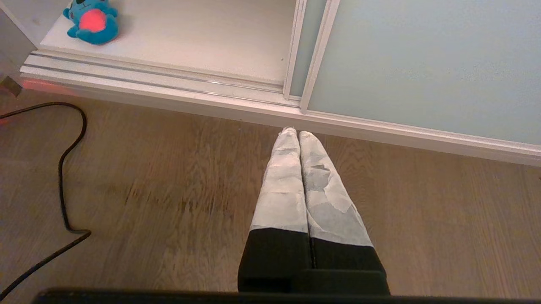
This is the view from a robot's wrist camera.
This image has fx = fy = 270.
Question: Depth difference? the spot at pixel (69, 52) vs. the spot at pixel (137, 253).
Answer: Approximately 142 mm.

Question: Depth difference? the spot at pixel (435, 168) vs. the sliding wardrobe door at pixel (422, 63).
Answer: Approximately 244 mm.

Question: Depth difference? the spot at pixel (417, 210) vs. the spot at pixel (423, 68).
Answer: Approximately 175 mm.

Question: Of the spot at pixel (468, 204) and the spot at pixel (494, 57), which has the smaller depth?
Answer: The closer one is the spot at pixel (494, 57).

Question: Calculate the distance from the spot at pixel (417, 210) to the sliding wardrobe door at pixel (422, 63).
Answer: Close to 400 mm.

